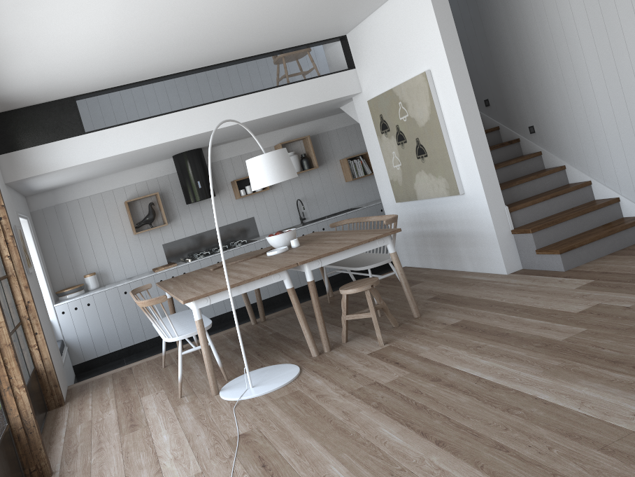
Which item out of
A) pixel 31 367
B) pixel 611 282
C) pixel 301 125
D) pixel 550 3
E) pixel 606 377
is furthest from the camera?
pixel 301 125

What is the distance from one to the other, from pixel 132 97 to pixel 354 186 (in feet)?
12.7

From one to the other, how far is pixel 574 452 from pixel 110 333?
20.0 feet

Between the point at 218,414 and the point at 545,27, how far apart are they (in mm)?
4706

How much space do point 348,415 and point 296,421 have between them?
33 centimetres

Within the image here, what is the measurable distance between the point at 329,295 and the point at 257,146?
2989 millimetres

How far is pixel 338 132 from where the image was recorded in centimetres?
920

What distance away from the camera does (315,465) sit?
308cm

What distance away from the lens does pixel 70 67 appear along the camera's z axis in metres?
5.13

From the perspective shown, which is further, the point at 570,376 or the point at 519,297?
the point at 519,297

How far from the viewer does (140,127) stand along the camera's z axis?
251 inches

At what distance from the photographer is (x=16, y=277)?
5.41m

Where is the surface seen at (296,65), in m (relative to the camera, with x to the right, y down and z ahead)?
(-0.25, -1.99, 7.05)

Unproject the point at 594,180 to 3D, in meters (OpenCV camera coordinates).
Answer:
(2.65, -0.56, 6.12)

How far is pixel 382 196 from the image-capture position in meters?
7.61

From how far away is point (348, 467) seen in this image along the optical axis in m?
2.98

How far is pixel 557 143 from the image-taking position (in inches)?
253

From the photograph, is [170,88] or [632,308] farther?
[170,88]

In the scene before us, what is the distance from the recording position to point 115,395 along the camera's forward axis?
17.7ft

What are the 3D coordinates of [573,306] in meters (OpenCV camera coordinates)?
(1.75, 0.46, 4.40)

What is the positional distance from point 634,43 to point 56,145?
539 centimetres

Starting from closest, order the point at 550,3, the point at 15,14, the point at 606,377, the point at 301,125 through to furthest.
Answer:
1. the point at 606,377
2. the point at 15,14
3. the point at 550,3
4. the point at 301,125
